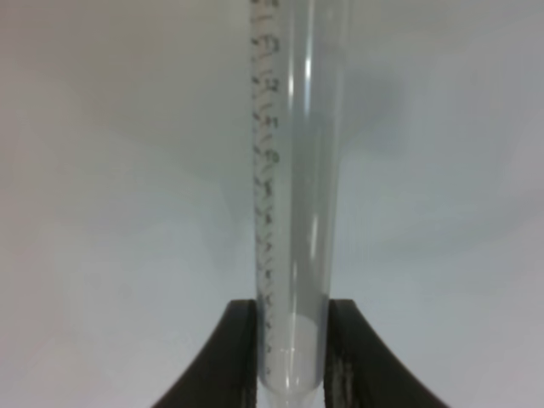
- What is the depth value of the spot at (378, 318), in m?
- 0.184 m
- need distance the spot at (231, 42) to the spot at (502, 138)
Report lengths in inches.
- 3.6 in
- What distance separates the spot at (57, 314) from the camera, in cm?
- 17.6 cm
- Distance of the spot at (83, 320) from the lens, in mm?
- 177 mm
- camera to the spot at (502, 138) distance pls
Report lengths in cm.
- 16.8 cm
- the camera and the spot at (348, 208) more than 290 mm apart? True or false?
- false
